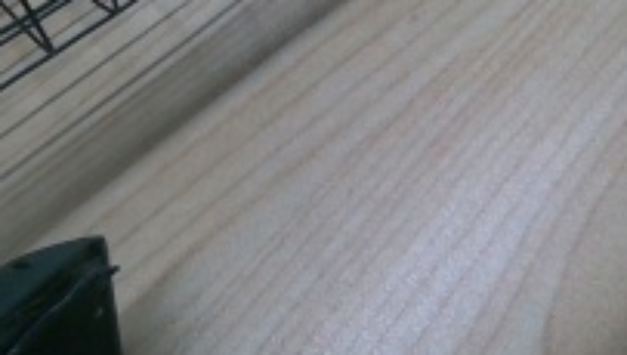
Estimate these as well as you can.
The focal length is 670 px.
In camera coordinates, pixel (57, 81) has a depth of 0.128 m.
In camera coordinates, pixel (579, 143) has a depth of 0.111 m.
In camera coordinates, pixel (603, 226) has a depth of 0.102 m.
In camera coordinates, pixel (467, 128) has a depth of 0.114 m.
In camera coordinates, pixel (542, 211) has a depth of 0.105 m.
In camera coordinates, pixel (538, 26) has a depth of 0.124 m.
